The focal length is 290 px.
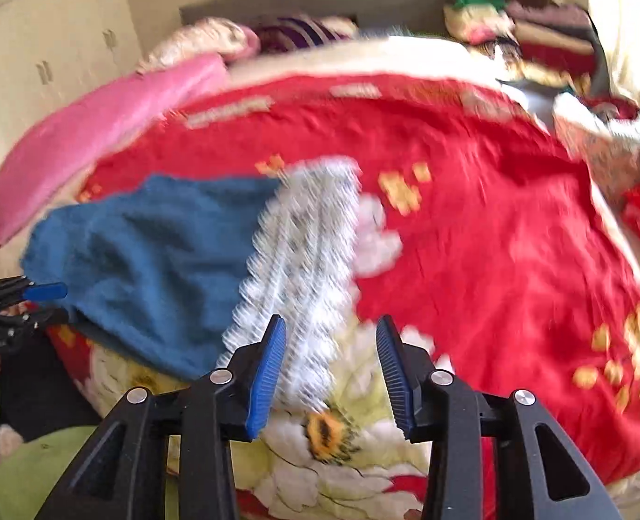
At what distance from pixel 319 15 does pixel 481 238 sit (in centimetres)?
212.9

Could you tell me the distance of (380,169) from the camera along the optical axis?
27.4 cm

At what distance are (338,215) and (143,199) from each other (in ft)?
0.80

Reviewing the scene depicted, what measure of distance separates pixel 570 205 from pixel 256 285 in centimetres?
30.9

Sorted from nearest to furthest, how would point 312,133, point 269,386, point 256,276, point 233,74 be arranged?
1. point 269,386
2. point 256,276
3. point 312,133
4. point 233,74

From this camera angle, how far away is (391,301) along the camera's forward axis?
0.18 metres

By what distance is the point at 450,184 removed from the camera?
24.5 centimetres

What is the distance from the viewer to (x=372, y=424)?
0.14 m

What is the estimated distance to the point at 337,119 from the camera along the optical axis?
1.325ft

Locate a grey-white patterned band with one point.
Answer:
(301, 255)

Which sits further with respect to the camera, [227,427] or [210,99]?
[210,99]

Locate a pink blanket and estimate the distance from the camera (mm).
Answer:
(97, 130), 617 mm

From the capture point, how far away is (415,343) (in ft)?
0.53

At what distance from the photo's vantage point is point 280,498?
11.7 cm

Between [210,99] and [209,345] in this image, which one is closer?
[209,345]

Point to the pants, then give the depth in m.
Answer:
[152, 255], 0.241 m

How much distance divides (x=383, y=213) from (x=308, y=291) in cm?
10.2

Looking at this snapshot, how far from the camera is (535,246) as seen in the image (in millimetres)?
188

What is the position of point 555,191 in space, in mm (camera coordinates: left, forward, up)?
(-241, 215, 69)

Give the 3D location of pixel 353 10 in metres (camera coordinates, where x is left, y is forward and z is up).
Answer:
(-0.217, 1.394, 1.706)
